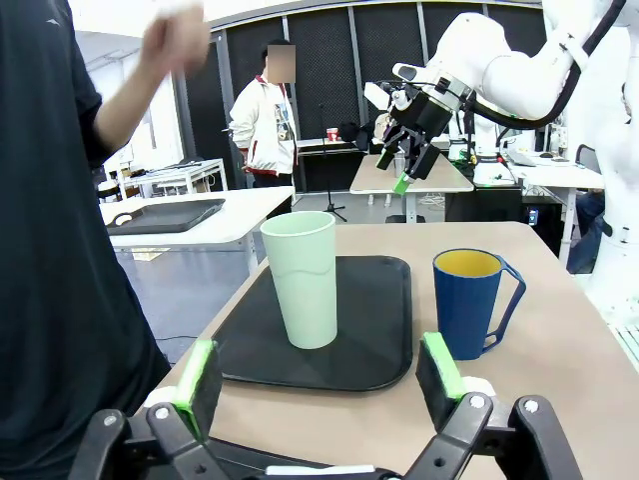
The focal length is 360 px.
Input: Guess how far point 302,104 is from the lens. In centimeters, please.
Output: Roughly 459.0 cm
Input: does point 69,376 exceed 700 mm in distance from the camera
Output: No
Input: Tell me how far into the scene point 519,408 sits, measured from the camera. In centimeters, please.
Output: Roughly 8.7 cm
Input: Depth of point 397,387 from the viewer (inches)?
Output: Roughly 14.6 in
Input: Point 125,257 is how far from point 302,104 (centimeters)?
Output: Roughly 294.7 cm
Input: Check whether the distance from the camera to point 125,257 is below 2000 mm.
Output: No
